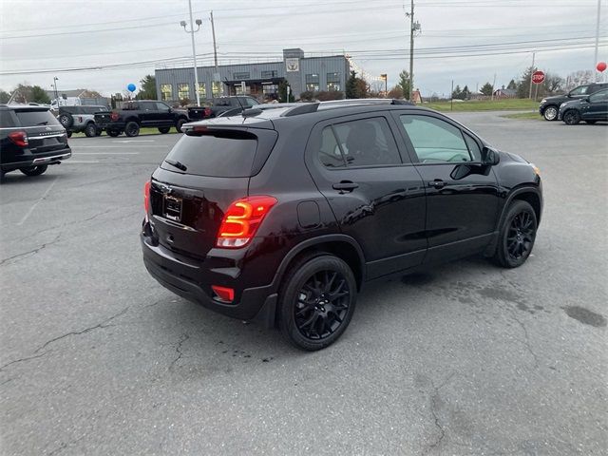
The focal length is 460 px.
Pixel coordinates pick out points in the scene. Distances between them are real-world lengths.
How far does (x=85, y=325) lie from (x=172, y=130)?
26464mm

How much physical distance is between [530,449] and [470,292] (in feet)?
6.75

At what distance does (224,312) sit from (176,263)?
0.55 meters

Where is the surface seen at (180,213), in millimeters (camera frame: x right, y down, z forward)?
(-906, -108, 3336)

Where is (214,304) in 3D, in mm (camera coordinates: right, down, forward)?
(-622, 530, 3162)

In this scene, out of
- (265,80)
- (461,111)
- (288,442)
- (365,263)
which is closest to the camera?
(288,442)

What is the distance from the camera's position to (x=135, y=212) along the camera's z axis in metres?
7.72

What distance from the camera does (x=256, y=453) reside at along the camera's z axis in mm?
2410

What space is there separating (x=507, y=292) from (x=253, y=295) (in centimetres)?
261

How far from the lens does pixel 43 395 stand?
9.61 ft

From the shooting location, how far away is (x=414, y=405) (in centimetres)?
277

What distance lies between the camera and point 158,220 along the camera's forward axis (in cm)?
360

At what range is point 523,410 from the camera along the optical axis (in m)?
2.70

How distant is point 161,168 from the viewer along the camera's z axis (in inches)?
151

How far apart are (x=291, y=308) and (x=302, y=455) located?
1.02 meters

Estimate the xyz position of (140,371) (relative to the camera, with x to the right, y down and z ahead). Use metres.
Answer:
(-1.14, 1.00, 3.17)

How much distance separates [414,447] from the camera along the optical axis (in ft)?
7.98

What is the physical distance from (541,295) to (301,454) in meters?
2.93

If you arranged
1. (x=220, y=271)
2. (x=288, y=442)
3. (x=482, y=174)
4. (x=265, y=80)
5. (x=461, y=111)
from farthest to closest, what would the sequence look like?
(x=265, y=80) → (x=461, y=111) → (x=482, y=174) → (x=220, y=271) → (x=288, y=442)

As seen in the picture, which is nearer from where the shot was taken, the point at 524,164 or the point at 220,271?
the point at 220,271

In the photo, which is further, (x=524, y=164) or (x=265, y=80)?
(x=265, y=80)

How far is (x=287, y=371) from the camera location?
10.3ft

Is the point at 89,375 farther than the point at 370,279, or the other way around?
the point at 370,279
